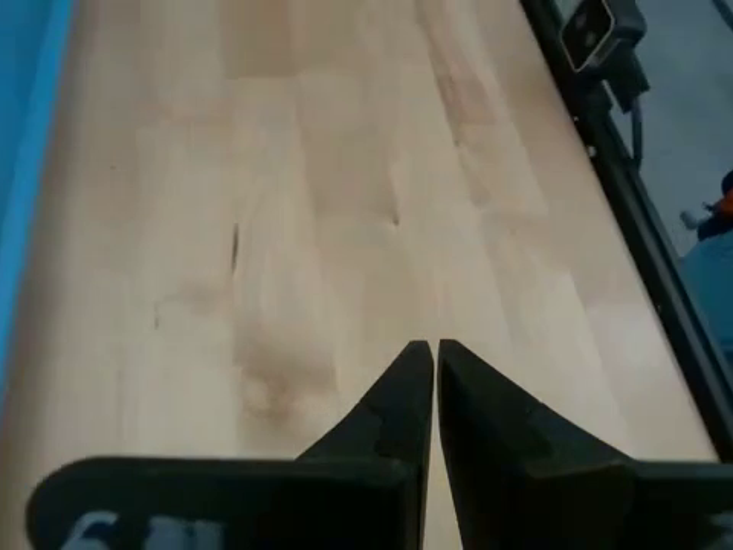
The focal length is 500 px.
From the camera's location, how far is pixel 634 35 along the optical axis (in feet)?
1.11

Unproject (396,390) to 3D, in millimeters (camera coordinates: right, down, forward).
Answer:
(5, 18, 78)

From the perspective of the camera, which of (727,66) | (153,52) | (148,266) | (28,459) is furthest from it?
(727,66)

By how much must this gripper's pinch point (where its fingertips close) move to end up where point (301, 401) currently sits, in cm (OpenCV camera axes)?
(-4.5, 4.0, 12.7)

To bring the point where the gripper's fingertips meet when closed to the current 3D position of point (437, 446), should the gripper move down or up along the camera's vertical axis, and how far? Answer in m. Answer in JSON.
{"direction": "down", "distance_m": 0.062}

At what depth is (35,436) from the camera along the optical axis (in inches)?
8.31

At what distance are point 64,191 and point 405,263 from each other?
188mm

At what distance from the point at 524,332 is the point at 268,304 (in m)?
0.14

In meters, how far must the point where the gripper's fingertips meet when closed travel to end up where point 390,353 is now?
0.15

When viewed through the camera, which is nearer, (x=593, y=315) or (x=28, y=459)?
(x=28, y=459)

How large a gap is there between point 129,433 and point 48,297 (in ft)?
0.26

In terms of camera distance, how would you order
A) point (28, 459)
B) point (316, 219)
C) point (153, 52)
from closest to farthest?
point (28, 459), point (316, 219), point (153, 52)

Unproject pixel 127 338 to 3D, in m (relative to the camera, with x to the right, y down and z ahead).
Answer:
(-0.113, 0.030, 0.237)

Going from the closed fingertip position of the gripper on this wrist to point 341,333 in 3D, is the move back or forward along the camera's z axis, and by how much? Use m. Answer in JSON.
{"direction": "forward", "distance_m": 0.146}

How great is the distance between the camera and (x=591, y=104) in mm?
361

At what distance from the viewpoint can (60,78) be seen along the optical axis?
30.3 centimetres

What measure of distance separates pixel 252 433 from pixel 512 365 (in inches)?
5.40

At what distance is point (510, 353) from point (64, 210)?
0.25 meters

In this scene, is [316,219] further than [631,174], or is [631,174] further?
[631,174]

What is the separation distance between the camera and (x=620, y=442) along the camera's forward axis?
0.826 feet

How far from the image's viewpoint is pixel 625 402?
26.3 cm

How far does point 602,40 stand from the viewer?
34.2 cm

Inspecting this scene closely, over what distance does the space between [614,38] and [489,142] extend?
117mm

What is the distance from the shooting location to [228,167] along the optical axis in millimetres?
293

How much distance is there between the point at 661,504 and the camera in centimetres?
3.4

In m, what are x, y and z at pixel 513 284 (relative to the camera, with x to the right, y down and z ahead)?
(0.087, 0.006, 0.287)

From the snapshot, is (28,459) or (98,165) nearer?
(28,459)
